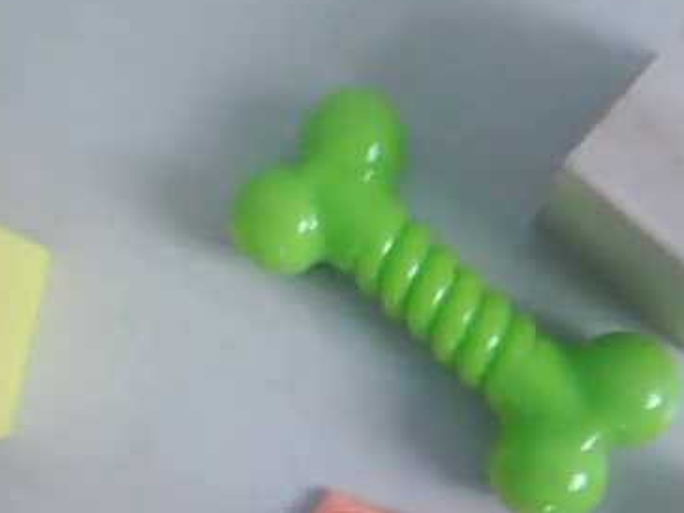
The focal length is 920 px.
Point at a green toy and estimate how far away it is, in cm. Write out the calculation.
Pixel: (579, 401)
Edge pixels: (297, 161), (607, 445)
Size in pixels = √((607 − 297)² + (445 − 161)²) = 420 px
Actual size ≈ 11.5 cm
Depth = focal length × actual size / size in pixels = 920 × 11.5 / 420 = 25.2 cm
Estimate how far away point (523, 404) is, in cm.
25.0
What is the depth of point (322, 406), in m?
0.282
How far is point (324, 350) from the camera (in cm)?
28.3
